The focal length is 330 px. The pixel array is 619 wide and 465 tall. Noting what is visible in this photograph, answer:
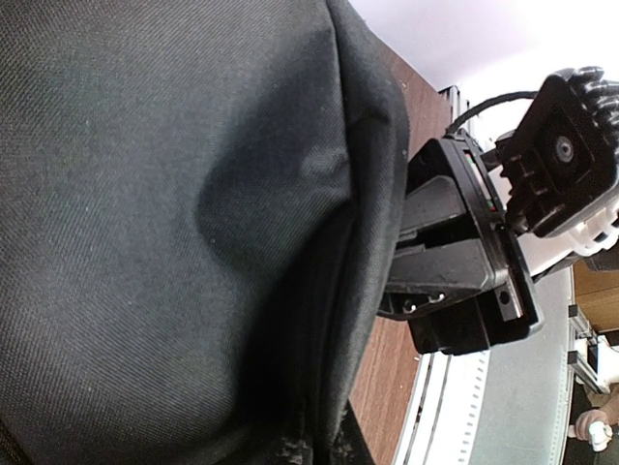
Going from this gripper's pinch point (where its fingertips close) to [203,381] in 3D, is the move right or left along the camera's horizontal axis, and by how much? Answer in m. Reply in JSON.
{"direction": "left", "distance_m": 0.031}

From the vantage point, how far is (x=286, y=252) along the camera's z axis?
8.3cm

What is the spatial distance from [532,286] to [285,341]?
4.27 inches

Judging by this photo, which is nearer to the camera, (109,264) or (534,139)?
(109,264)

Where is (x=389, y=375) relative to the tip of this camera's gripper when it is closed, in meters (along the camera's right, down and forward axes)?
(0.063, 0.066, 0.178)

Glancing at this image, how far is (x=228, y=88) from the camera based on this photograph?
2.87 inches

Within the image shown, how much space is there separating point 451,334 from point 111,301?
14.4 centimetres

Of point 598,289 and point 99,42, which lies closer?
point 99,42

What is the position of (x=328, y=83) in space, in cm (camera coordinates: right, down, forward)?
(0.3, -4.4, 8.3)

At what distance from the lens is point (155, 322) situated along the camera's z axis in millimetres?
68

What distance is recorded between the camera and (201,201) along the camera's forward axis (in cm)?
7.5

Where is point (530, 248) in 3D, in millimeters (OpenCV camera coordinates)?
(104, 3, 136)

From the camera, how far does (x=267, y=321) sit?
0.282 feet

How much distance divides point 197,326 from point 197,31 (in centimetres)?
7.2

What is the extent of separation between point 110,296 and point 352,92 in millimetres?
81

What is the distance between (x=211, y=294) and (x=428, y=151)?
0.114 meters

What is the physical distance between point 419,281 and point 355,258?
4.9cm

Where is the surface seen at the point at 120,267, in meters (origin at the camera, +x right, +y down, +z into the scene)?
(-0.043, 0.006, 0.062)

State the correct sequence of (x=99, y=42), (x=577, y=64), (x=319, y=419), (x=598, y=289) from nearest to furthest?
1. (x=99, y=42)
2. (x=319, y=419)
3. (x=577, y=64)
4. (x=598, y=289)

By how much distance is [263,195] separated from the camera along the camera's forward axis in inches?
3.16

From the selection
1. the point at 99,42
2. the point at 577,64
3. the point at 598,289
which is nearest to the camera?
the point at 99,42

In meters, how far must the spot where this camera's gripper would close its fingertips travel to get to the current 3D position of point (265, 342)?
0.030

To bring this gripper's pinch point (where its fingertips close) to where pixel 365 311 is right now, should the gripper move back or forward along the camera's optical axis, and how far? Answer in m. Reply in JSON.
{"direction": "back", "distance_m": 0.020}

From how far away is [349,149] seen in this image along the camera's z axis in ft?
0.275

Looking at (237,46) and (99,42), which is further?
(237,46)

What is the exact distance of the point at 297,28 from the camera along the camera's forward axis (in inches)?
3.07

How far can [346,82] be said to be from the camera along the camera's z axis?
85 mm
